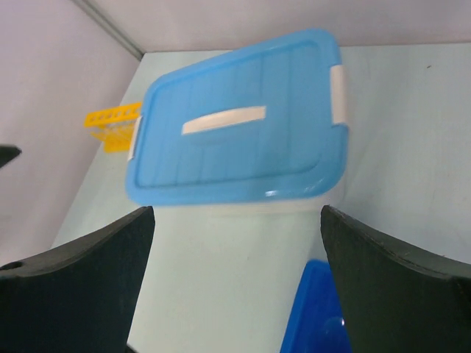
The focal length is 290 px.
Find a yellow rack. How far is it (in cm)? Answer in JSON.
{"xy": [112, 123], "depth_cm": 71.0}
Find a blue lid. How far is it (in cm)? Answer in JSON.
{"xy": [280, 150], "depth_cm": 34.8}
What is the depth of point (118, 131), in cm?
74.2
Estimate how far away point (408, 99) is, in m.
0.483
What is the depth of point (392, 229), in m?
0.427
